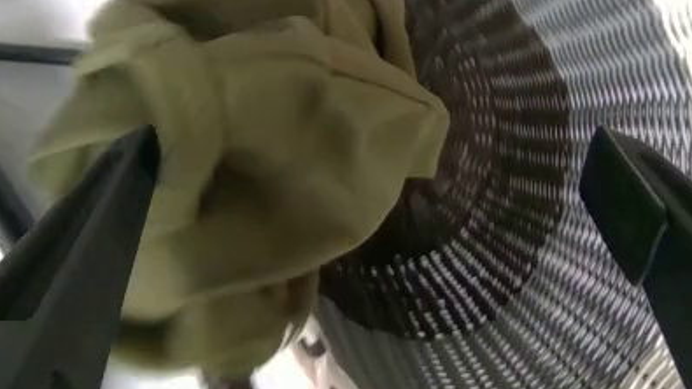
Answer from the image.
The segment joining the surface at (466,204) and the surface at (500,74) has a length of 149 millimetres.
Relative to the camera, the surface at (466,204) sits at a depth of 650 millimetres.
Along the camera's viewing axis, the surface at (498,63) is 590 millimetres out.
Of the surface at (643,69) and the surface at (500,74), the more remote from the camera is the surface at (500,74).
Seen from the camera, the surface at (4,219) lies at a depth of 406 millimetres.
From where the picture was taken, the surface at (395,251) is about 650 millimetres away.
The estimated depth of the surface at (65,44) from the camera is 599 millimetres.
